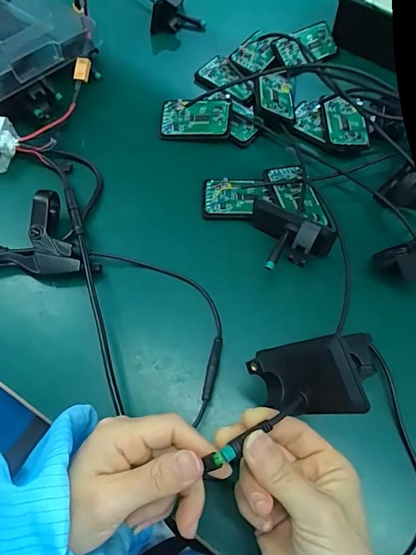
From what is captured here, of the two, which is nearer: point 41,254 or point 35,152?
point 41,254

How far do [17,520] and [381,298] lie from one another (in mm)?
332

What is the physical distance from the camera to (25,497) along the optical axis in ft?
0.673

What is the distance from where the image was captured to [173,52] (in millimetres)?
536

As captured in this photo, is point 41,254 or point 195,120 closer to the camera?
point 41,254

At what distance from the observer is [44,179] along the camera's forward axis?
443mm

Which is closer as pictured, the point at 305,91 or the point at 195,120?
the point at 195,120

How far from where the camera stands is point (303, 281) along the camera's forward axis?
391 mm

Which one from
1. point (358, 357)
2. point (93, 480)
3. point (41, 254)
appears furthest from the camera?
point (41, 254)

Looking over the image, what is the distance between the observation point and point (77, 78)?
1.568 ft

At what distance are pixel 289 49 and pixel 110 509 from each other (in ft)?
1.693

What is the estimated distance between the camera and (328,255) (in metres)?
0.397

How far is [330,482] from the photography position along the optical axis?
0.234 m

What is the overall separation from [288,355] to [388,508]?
168mm

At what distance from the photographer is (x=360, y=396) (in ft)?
0.769

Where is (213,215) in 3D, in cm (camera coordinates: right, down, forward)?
(0.5, -6.3, 41.5)

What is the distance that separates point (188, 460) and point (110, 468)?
0.043 meters

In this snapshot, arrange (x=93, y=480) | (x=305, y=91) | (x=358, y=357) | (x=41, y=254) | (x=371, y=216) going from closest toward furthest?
(x=93, y=480), (x=358, y=357), (x=41, y=254), (x=371, y=216), (x=305, y=91)

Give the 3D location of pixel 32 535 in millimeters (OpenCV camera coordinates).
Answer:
(-87, 128, 203)

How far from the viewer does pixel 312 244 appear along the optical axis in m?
0.358

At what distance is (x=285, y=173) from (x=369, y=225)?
0.101 m

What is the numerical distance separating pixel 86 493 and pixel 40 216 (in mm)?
262

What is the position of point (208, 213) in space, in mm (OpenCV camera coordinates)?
(1, -65, 415)
